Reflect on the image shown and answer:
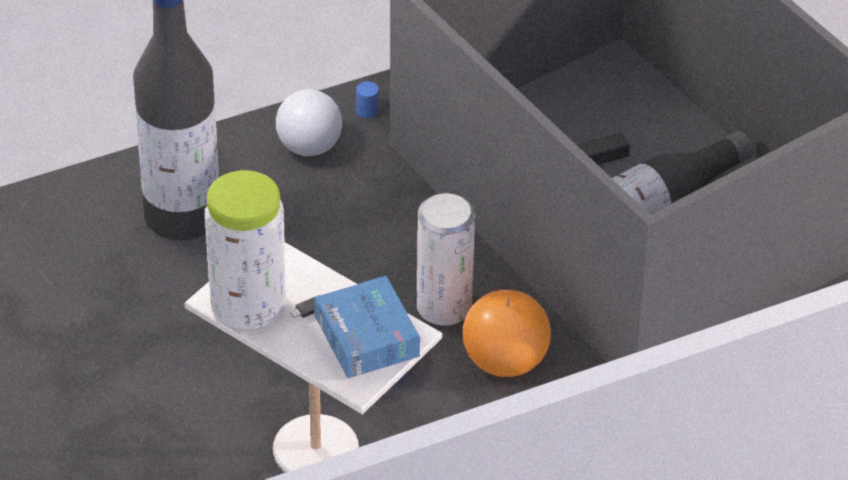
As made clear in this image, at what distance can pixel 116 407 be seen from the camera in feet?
9.262

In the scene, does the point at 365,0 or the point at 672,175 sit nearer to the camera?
the point at 672,175

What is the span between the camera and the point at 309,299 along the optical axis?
8.744 feet

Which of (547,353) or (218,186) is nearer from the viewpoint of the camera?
(218,186)

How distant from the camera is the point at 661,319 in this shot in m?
2.800

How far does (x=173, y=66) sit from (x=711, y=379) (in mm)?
671

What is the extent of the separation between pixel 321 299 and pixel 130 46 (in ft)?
6.244

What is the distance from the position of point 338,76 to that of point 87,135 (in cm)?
38.0

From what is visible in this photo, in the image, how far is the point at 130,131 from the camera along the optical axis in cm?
435.1

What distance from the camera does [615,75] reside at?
3.142 metres

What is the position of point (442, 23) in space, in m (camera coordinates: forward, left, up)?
(2.871, -0.018, 0.205)

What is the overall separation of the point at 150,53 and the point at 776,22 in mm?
604

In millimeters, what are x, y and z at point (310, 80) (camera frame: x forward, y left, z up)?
(4430, 166, 233)

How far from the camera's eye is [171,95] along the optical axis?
111.72 inches

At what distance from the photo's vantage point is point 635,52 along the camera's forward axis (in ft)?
10.389

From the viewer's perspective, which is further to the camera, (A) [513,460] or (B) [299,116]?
(B) [299,116]

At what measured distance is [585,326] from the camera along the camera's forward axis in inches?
113.20
